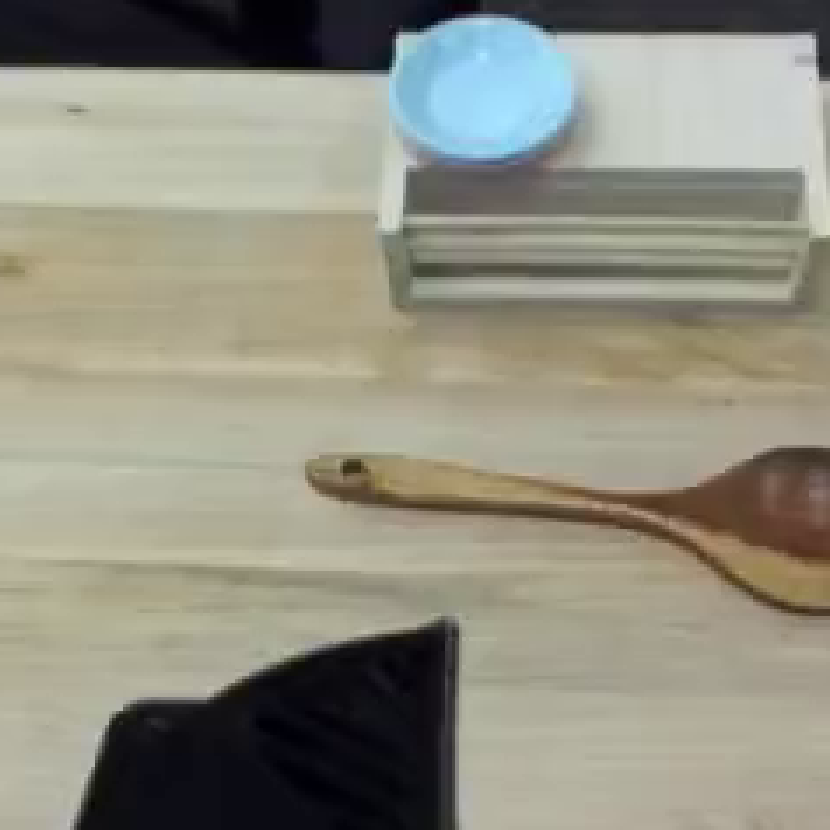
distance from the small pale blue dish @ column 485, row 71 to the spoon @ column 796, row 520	23 centimeters
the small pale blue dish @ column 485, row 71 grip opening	8 centimeters
